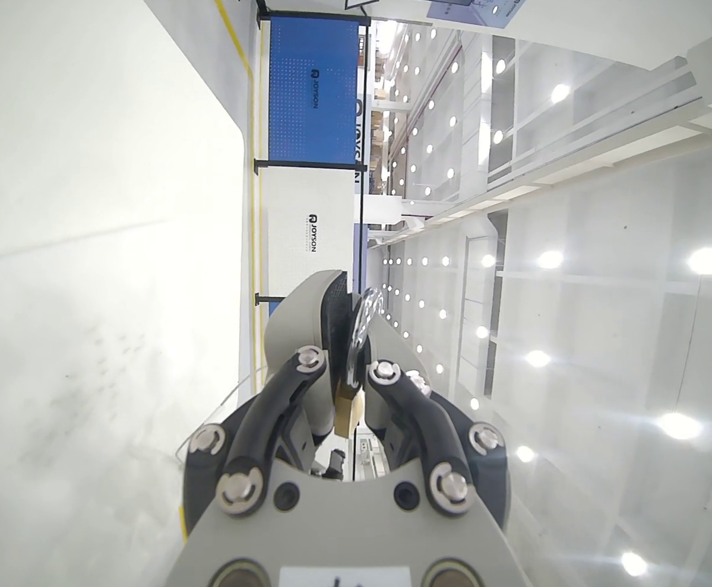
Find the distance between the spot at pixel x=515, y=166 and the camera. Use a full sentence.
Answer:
The camera is separated from the spot at pixel x=515, y=166 by 4.82 metres.
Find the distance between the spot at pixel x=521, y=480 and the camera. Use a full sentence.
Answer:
The camera is separated from the spot at pixel x=521, y=480 by 4.75 metres.
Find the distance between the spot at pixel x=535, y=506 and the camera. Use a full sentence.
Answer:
The camera is separated from the spot at pixel x=535, y=506 by 4.46 metres.
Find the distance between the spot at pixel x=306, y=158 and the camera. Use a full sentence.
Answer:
The camera is separated from the spot at pixel x=306, y=158 by 2.87 metres.
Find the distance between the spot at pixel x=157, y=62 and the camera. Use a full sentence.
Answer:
The camera is separated from the spot at pixel x=157, y=62 by 0.27 metres.
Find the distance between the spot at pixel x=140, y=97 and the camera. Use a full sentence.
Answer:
The camera is separated from the spot at pixel x=140, y=97 by 0.25 metres.
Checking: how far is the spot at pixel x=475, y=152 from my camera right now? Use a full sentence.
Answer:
Relative to the camera, the spot at pixel x=475, y=152 sits at a depth of 5.42 metres.
